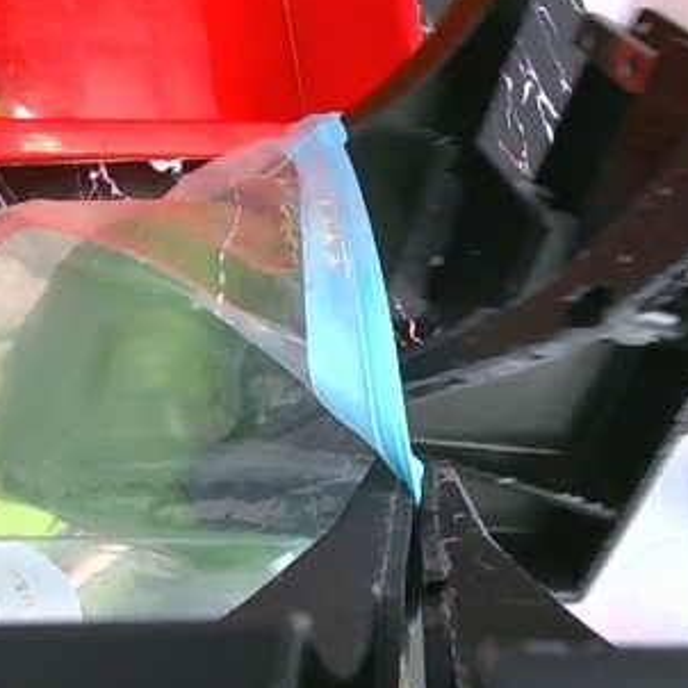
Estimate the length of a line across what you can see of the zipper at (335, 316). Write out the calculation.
Real size ~ 1.4 cm
Edge pixels: (305, 322), (387, 306)
Size in pixels = sqrt((387 - 305)**2 + (322 - 306)**2) = 84 px
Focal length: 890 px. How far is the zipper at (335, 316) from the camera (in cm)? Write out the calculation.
Depth = focal length * real size / size in pixels = 890 * 1.4 / 84 = 14.8 cm
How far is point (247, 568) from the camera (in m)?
0.149
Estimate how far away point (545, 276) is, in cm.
21.2
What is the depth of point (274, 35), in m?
0.462
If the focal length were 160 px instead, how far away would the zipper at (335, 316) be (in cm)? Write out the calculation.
Depth = focal length * real size / size in pixels = 160 * 1.4 / 84 = 2.7 cm
